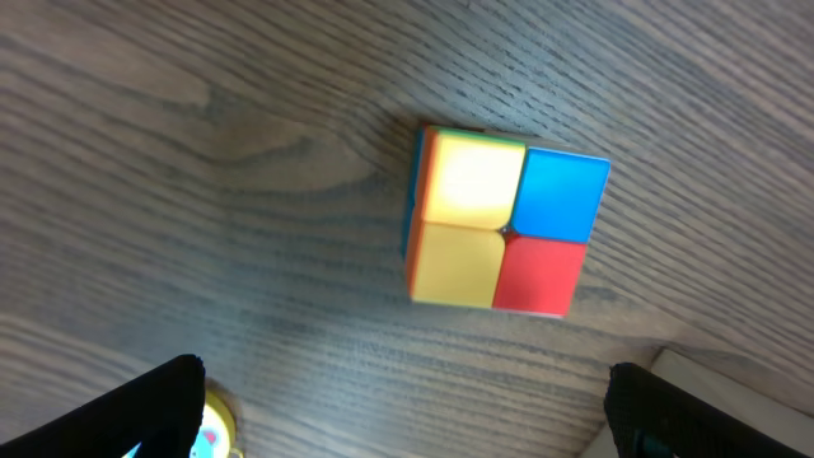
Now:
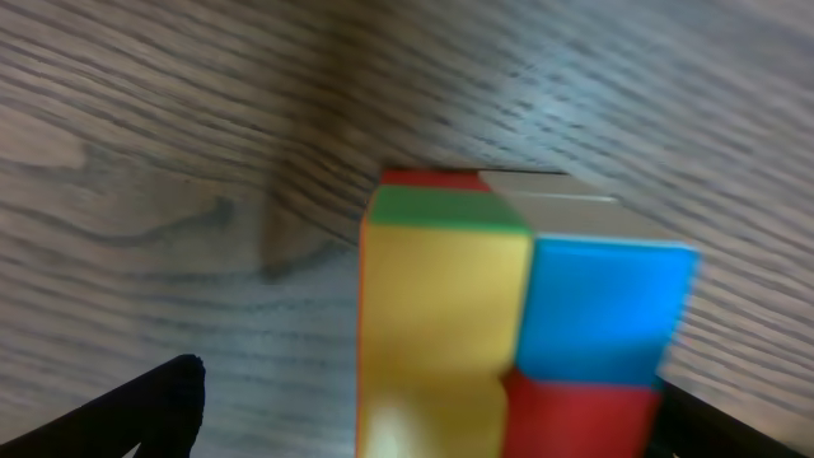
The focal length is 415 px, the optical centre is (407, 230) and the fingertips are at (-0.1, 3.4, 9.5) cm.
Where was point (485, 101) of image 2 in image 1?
[491, 83]
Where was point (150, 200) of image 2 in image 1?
[252, 134]
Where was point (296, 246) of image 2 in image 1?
[352, 175]
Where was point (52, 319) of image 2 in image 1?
[160, 221]
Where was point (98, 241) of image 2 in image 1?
[207, 162]
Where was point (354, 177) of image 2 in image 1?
[398, 128]
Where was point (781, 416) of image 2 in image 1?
[673, 323]
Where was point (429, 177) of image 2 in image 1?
[453, 129]
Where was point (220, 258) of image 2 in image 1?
[295, 181]
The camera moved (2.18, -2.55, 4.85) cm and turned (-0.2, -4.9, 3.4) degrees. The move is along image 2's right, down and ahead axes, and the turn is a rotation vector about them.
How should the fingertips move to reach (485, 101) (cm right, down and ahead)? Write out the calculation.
Same point in image 1: (491, 83)
Lens distortion: small
With the camera's turn undone = (491, 83) rotated by (0.2, 4.9, -3.4) degrees = (520, 72)
Shift in x = 520 - 485 = 35 px
Pixels from centre = 520 - 407 = 113 px
Depth = (focal length * move right - pixels from centre * move ahead) / shift = (415 * 2.18 - 113 * 4.85) / 35 = (904.7 - 548.05) / 35 = 356.65 / 35 = 10.2 cm
Right of the camera = (x - centre x) * depth / focal length = (485 - 407) * 10.2 / 415 = 1.9 cm
Down from the camera = (y - centre y) * depth / focal length = (101 - 230) * 10.2 / 415 = -3.2 cm
From the fingertips = (right, down, depth) - fingertips = (1.9, -3.2, 10.2) - (-0.1, 3.4, 9.5) = (2.0, -6.6, 0.7) cm
Is that point where the fingertips would close? no
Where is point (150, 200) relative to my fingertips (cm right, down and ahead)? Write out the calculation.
Same point in image 1: (252, 134)
Lens distortion: small
With the camera's turn undone = (252, 134) rotated by (0.2, 4.9, -3.4) degrees = (286, 143)
Shift in x = 286 - 150 = 136 px
Pixels from centre = 286 - 407 = -121 px
Depth = (focal length * move right - pixels from centre * move ahead) / shift = (415 * 2.18 - (-121) * 4.85) / 136 = (904.7 - (-586.85)) / 136 = 1491.55 / 136 = 11.0 cm
Right of the camera = (x - centre x) * depth / focal length = (150 - 407) * 11.0 / 415 = -6.8 cm
Down from the camera = (y - centre y) * depth / focal length = (200 - 230) * 11.0 / 415 = -0.8 cm
From the fingertips = (right, down, depth) - fingertips = (-6.8, -0.8, 11.0) - (-0.1, 3.4, 9.5) = (-6.7, -4.2, 1.5) cm
Is that point where the fingertips would close? no
